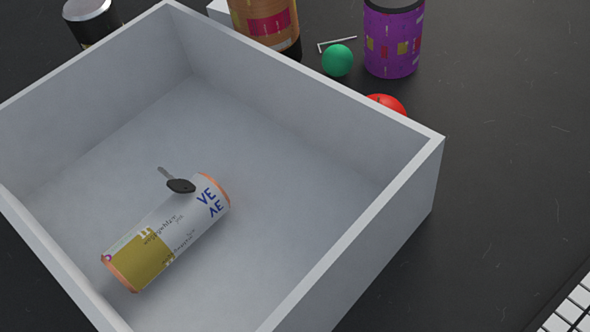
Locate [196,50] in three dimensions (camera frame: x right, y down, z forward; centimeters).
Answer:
(-13.1, -15.4, 62.5)

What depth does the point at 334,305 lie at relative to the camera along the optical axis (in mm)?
403

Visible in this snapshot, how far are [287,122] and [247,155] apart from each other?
63 mm

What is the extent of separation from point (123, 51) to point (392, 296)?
42.6cm

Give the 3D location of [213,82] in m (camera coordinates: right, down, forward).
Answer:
(-0.114, -0.116, 0.656)

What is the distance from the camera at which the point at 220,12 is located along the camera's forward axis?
689mm

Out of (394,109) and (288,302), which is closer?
(288,302)

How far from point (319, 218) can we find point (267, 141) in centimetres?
13.0

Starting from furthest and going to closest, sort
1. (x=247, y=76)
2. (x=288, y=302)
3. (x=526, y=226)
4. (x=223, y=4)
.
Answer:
(x=223, y=4) → (x=247, y=76) → (x=526, y=226) → (x=288, y=302)

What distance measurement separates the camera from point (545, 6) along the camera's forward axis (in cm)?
68.3

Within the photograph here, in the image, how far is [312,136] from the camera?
55.6cm

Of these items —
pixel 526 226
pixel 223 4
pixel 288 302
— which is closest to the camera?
pixel 288 302

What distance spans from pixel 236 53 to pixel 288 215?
0.657 ft

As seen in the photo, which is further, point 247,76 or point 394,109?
point 247,76

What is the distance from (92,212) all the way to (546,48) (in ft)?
2.030

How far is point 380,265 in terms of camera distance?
45.2 cm

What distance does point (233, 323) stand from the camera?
44.9 cm

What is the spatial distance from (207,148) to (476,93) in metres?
0.347

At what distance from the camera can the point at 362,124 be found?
1.530 ft

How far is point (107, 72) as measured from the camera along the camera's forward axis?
57.8 centimetres

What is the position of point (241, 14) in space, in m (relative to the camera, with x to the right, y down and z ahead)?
(-0.066, -0.190, 0.588)

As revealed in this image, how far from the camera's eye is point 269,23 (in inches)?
23.38
